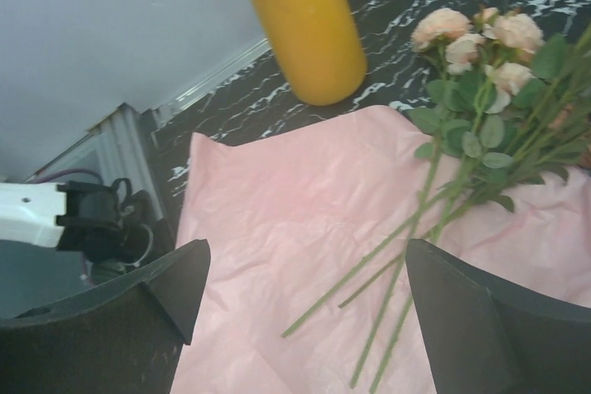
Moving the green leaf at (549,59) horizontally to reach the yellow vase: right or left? left
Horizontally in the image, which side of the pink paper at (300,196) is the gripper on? right
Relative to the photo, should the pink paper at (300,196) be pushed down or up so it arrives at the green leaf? up
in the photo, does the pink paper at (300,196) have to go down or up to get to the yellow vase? up
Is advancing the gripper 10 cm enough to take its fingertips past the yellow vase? no
